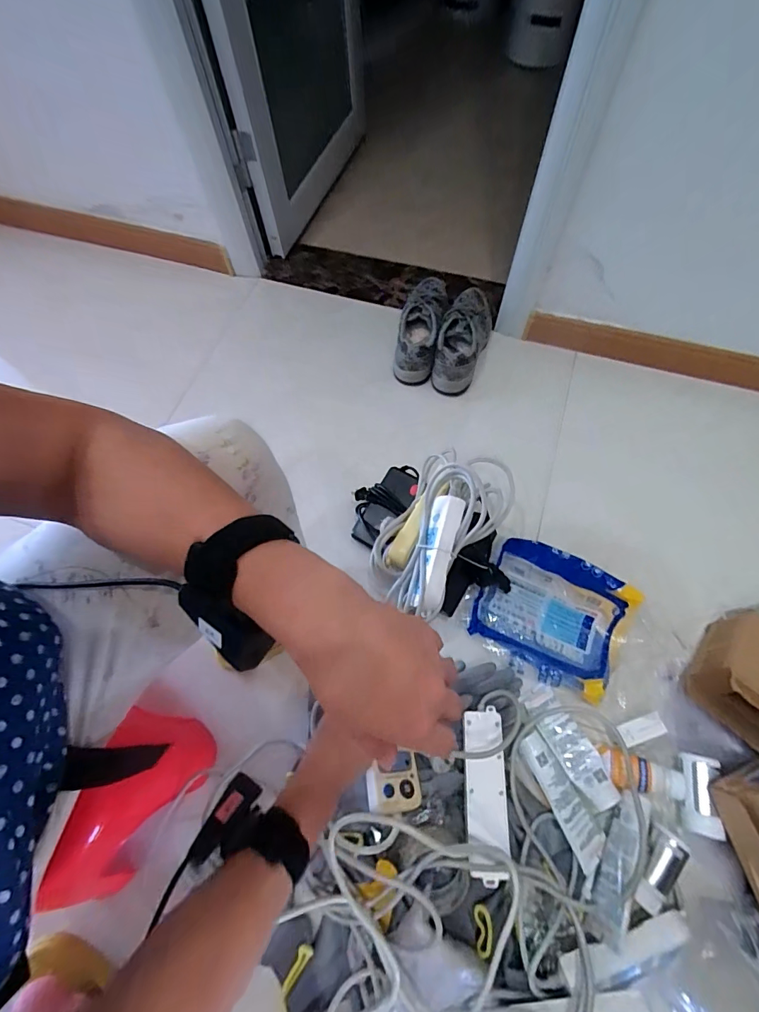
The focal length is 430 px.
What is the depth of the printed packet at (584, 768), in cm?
62.0
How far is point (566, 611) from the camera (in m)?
0.657
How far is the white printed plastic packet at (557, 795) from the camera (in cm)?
59.7
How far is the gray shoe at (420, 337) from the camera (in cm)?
96.9
